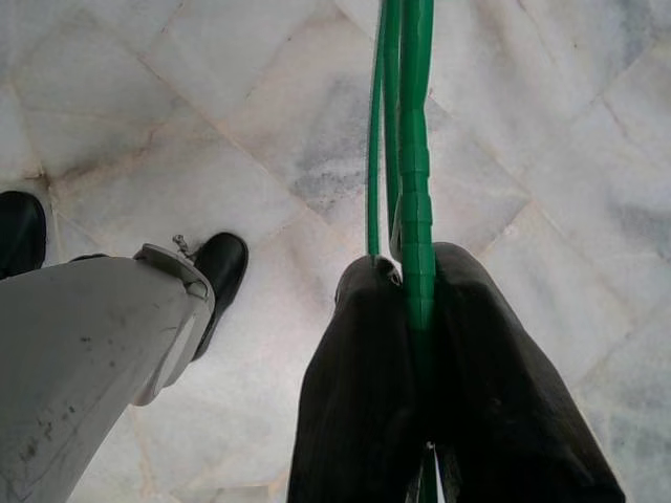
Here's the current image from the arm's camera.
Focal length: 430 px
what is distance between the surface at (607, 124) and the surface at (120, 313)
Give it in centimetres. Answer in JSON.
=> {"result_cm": 75.5}
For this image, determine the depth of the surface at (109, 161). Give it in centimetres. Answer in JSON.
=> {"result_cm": 59.5}
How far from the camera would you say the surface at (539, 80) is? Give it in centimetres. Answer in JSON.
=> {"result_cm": 65.5}
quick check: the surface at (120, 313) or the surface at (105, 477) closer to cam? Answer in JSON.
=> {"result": "surface at (120, 313)"}
